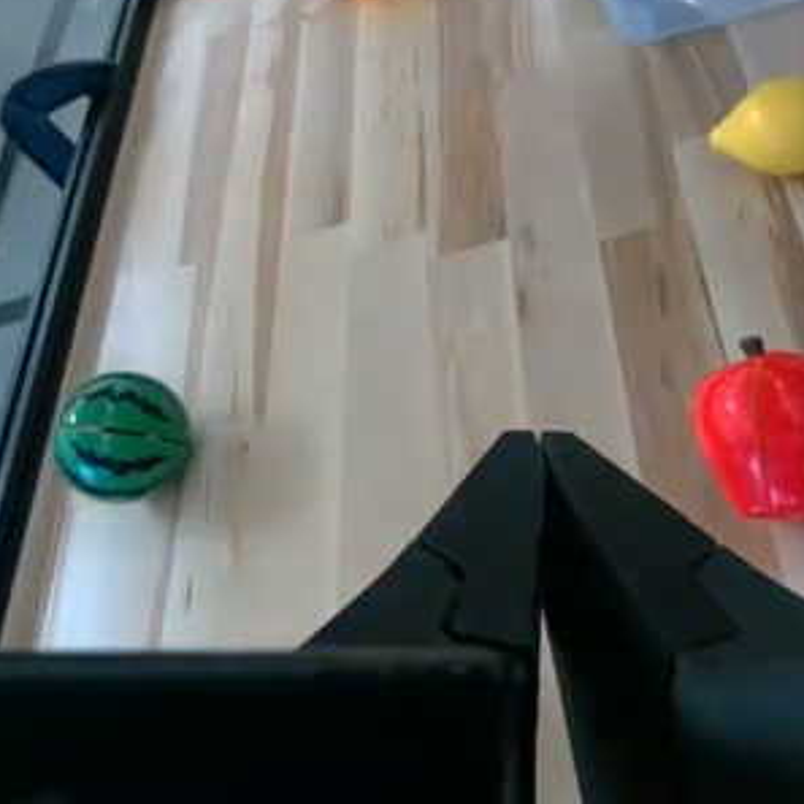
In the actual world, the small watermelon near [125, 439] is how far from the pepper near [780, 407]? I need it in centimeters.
Roughly 28.5cm
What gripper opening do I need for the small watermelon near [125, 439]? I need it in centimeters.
Roughly 6.0cm
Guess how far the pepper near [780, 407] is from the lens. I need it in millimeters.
Roughly 298mm
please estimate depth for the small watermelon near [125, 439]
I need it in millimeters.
Roughly 402mm
